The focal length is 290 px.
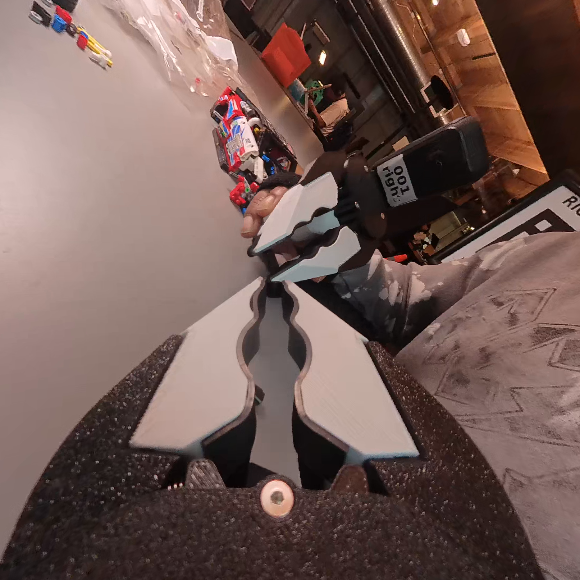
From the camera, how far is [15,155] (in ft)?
0.525

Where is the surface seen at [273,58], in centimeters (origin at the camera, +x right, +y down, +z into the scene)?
(-14.0, -180.8, 242.5)

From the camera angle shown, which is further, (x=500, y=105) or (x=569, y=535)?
(x=500, y=105)

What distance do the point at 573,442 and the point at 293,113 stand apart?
1.492 meters

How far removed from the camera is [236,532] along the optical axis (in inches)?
1.73

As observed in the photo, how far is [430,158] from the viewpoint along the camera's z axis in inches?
9.13

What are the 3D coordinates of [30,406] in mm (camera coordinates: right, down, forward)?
(-99, 45, 102)

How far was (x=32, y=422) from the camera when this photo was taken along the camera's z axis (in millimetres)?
100

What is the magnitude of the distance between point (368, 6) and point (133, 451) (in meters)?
7.077

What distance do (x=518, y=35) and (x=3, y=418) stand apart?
16.049ft

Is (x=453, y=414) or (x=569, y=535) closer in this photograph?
(x=569, y=535)

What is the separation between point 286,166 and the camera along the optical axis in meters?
0.451

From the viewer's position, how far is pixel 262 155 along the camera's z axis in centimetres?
40.4

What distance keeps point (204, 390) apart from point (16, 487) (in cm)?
8.0

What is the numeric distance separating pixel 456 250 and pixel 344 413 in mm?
789

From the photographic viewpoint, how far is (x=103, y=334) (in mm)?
140

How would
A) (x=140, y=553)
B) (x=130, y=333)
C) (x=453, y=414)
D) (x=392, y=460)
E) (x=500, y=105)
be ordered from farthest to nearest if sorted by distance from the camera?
(x=500, y=105), (x=453, y=414), (x=130, y=333), (x=392, y=460), (x=140, y=553)

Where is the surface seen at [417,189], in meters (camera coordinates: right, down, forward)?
(0.105, -0.081, 0.253)

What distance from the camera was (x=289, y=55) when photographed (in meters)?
2.437

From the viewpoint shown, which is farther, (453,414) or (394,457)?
(453,414)

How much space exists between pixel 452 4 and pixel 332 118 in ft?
10.176

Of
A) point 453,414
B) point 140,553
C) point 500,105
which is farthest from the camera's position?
point 500,105

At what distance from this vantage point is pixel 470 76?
17.615 ft
